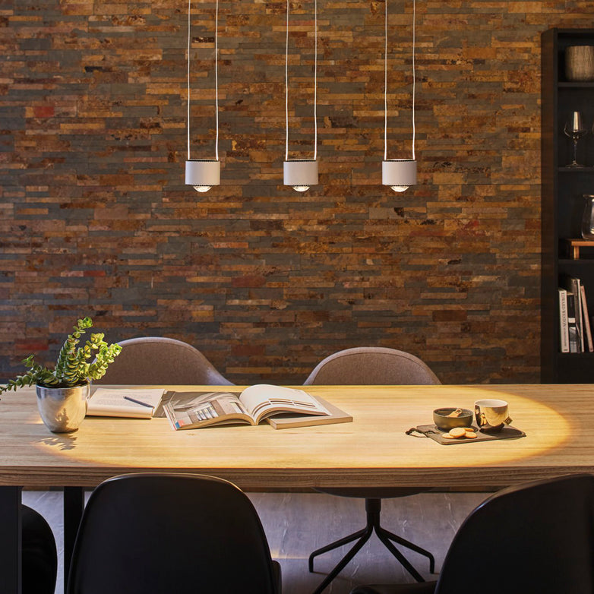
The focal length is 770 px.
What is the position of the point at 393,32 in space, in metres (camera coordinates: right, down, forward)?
(0.48, -1.32, 3.84)

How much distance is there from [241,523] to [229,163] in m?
2.53

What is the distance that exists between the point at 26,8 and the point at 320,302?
6.85ft

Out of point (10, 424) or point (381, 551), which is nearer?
point (10, 424)

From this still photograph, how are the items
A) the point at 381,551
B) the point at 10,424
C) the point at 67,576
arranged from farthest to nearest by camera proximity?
1. the point at 381,551
2. the point at 10,424
3. the point at 67,576

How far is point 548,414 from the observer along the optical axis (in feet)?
7.77

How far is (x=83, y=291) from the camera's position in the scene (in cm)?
396

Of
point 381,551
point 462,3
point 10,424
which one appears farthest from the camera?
point 462,3

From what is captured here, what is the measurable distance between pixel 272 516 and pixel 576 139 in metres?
2.33

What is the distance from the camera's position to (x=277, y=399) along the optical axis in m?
2.40

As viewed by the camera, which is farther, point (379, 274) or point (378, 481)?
point (379, 274)

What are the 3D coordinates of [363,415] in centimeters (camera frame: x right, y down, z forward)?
(21, 37, 238)

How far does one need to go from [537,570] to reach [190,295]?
2.60 metres

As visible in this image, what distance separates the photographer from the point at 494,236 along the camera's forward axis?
3918 mm

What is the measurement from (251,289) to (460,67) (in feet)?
5.04

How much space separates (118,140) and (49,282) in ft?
2.64

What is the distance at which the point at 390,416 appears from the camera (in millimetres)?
2365

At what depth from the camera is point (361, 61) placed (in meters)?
3.85

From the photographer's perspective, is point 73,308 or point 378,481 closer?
point 378,481

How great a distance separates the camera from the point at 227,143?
3898 millimetres

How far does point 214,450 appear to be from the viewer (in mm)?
2027

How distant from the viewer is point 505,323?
396cm

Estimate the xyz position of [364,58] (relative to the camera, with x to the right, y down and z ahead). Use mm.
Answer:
(337, -1193, 3852)
